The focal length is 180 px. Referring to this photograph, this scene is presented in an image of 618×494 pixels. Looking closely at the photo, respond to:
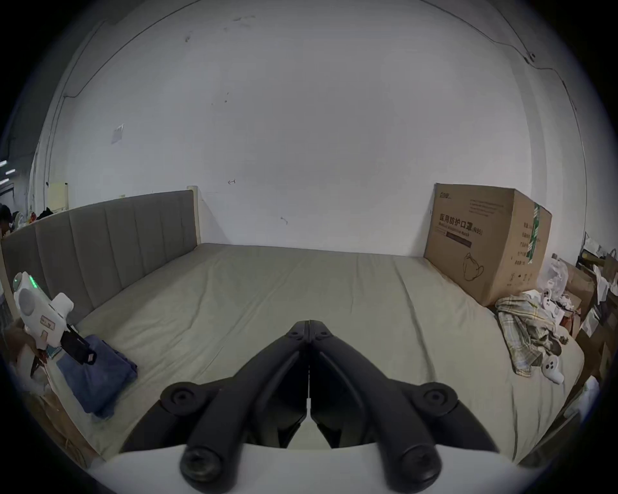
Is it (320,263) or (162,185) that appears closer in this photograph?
(320,263)

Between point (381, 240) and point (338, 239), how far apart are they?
0.267 m

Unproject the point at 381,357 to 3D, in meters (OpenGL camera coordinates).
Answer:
(0.167, -0.254, -0.350)

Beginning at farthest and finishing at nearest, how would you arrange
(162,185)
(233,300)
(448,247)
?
1. (162,185)
2. (448,247)
3. (233,300)

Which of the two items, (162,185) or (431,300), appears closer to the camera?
(431,300)

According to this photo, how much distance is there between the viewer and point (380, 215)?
1.010 meters

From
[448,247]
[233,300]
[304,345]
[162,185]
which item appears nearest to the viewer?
[304,345]

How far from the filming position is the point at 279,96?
0.813 metres

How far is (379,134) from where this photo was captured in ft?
2.834

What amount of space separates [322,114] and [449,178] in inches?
34.89

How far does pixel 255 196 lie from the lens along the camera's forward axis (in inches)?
39.67

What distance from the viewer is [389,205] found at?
38.97 inches

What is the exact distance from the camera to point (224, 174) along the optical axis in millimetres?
969

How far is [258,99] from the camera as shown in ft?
2.685

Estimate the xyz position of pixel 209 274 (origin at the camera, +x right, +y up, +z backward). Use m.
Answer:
(-0.414, -0.113, -0.685)

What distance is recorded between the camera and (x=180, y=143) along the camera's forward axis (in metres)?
0.900

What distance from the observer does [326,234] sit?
3.474 feet

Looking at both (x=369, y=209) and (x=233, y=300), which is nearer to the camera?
(x=233, y=300)

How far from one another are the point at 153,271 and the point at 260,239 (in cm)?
63.6

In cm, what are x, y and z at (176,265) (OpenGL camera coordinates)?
(-63.5, -8.9, -73.0)

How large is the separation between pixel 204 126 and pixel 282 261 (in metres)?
0.991

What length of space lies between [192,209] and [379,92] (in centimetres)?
133.8

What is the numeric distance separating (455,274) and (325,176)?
0.871 m
